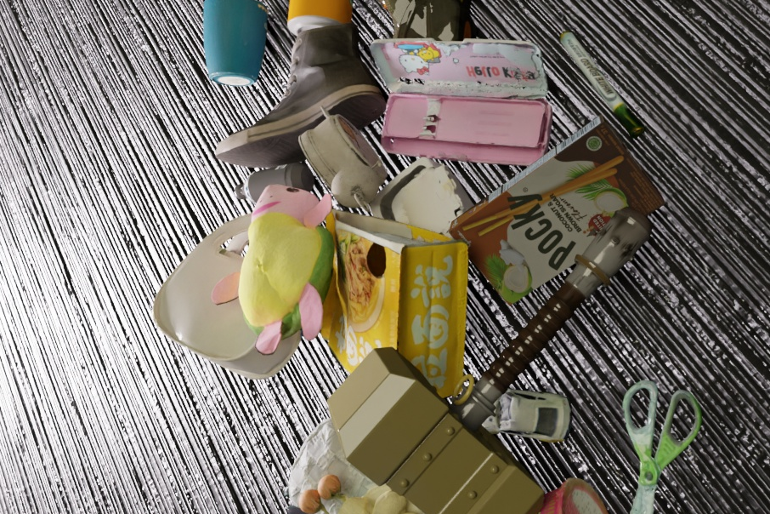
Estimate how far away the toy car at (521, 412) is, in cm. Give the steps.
Opposite edges: (486, 419), (567, 431)
Real span ~ 8.3 cm
Apparent span = sqrt((567 - 486)**2 + (431 - 419)**2) = 82 px
Focal length ~ 780 px
Depth = focal length * real span / apparent span = 780 * 8.3 / 82 = 79.0 cm
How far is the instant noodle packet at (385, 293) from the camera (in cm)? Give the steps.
Opposite edges: (441, 234), (442, 398)
Real span ~ 17.4 cm
Apparent span = sqrt((442 - 441)**2 + (398 - 234)**2) = 164 px
Depth = focal length * real span / apparent span = 780 * 17.4 / 164 = 82.8 cm
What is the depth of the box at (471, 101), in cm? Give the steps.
Opposite edges: (385, 110), (551, 110)
Real span ~ 18.2 cm
Apparent span = 551 - 385 = 166 px
Depth = focal length * real span / apparent span = 780 * 18.2 / 166 = 85.5 cm
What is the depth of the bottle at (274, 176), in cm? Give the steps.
Opposite edges: (235, 191), (313, 174)
Real span ~ 10.1 cm
Apparent span = sqrt((313 - 235)**2 + (191 - 174)**2) = 80 px
Depth = focal length * real span / apparent span = 780 * 10.1 / 80 = 98.5 cm
